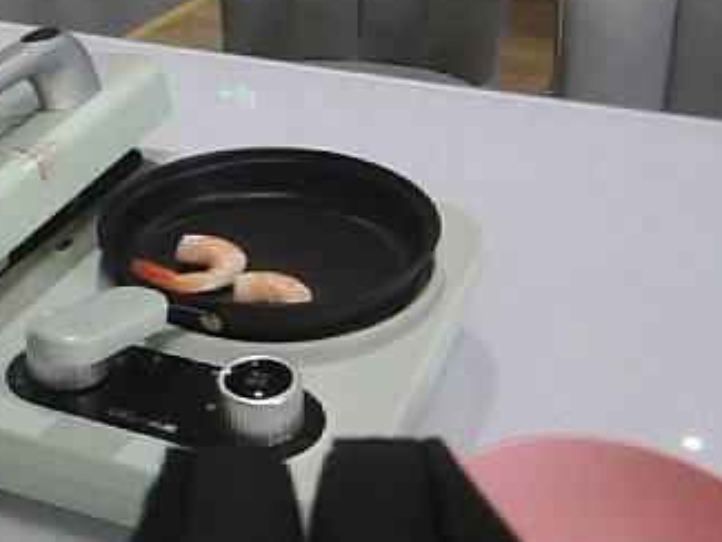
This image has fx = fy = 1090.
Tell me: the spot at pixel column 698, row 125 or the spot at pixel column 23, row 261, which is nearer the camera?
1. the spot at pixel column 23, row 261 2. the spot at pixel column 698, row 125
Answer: 1.
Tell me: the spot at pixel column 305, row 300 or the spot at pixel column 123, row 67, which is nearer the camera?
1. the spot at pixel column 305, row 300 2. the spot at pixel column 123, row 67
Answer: 1.
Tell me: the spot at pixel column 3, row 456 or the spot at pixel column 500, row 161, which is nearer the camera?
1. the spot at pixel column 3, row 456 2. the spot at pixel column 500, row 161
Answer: 1.
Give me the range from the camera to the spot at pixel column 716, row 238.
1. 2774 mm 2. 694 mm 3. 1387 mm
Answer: 2.
